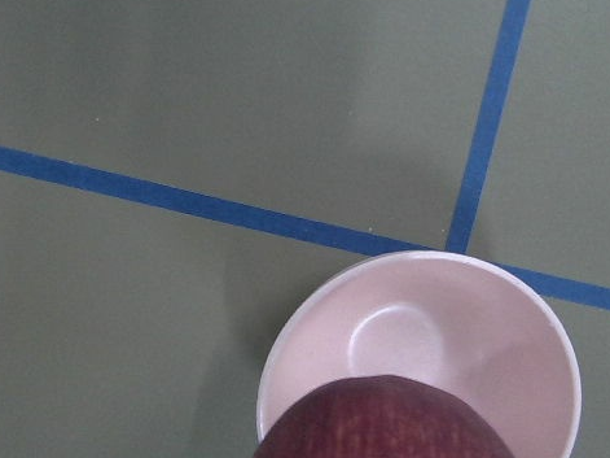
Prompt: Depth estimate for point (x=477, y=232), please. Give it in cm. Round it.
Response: ~27 cm

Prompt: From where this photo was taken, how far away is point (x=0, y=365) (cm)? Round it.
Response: ~28 cm

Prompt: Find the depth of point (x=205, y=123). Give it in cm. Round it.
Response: ~26 cm

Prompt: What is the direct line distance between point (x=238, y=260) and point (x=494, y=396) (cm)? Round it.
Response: ~13 cm

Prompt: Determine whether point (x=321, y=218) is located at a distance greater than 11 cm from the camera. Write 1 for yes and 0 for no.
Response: 1

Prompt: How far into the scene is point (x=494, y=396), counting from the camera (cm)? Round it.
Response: ~26 cm

